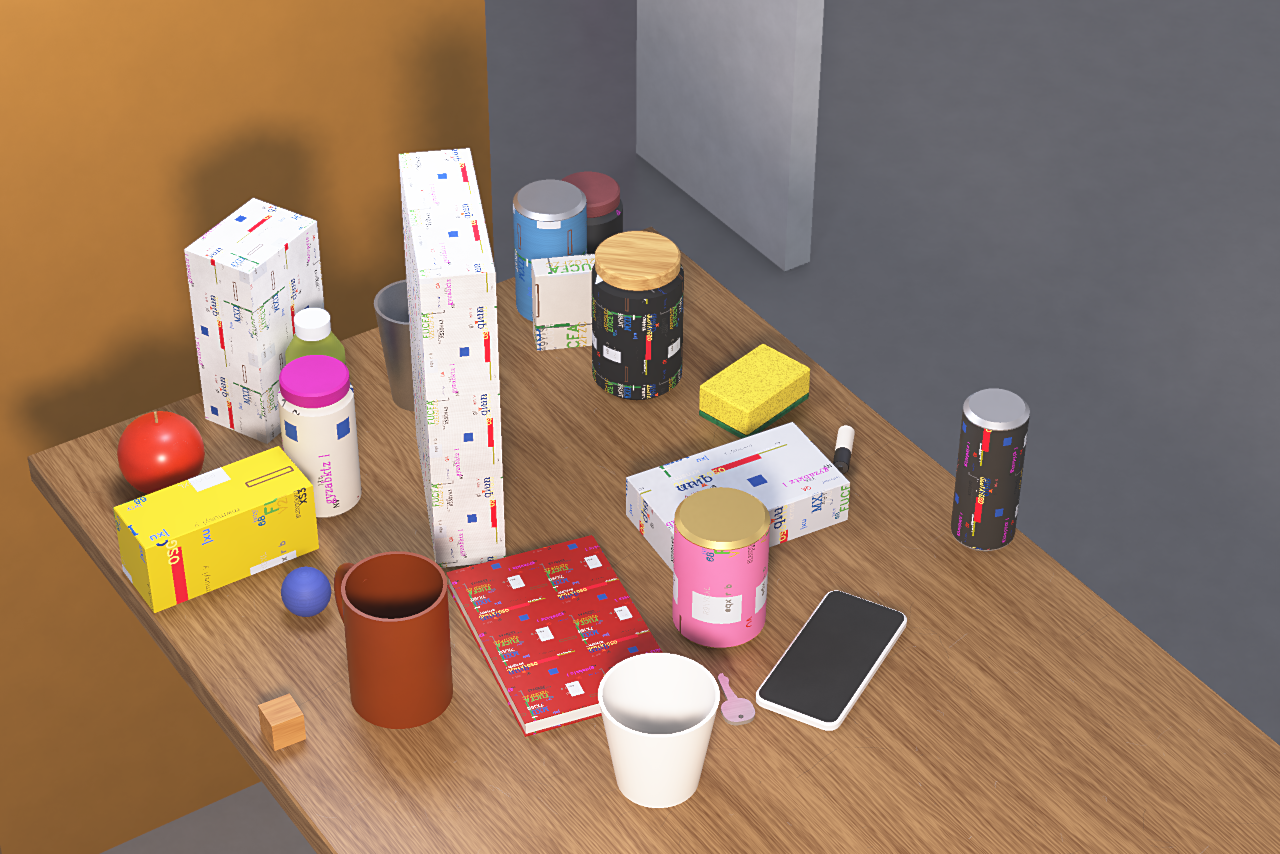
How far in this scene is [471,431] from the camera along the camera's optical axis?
6.614 ft

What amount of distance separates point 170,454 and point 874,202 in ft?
7.016

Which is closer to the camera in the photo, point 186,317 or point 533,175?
point 186,317

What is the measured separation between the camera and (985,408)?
2049 mm

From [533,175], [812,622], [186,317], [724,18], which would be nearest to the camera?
[812,622]

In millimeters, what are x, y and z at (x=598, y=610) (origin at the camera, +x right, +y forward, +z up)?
(-33, 2036, -145)

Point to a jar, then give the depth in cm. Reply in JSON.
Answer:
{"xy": [321, 430], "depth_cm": 208.3}

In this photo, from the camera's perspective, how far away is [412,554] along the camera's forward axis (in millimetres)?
1943

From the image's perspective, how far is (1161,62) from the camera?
4.442 metres

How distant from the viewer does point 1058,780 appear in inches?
75.29

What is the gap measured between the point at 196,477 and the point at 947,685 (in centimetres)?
62.3

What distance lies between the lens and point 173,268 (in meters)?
2.607

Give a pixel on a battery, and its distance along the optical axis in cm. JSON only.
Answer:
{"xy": [843, 448], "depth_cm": 220.0}

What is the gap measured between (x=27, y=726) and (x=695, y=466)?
3.395 feet

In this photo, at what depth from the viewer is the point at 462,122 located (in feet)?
8.934

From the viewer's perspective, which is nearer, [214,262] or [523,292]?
[214,262]

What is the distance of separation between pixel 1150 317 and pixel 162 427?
81.59 inches

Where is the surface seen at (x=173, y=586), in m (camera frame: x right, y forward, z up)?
(-0.371, 2.048, -0.127)

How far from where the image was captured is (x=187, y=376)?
269.1 centimetres
